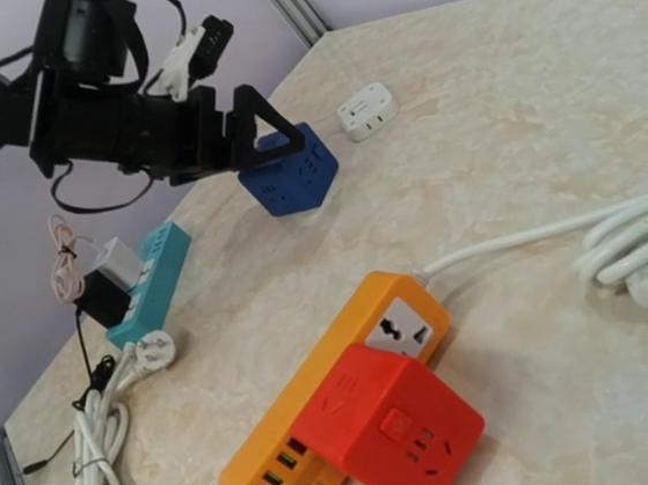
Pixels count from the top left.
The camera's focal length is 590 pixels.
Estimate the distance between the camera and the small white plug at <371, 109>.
557 mm
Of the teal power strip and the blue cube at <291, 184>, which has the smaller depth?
the blue cube
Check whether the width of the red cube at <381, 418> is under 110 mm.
yes
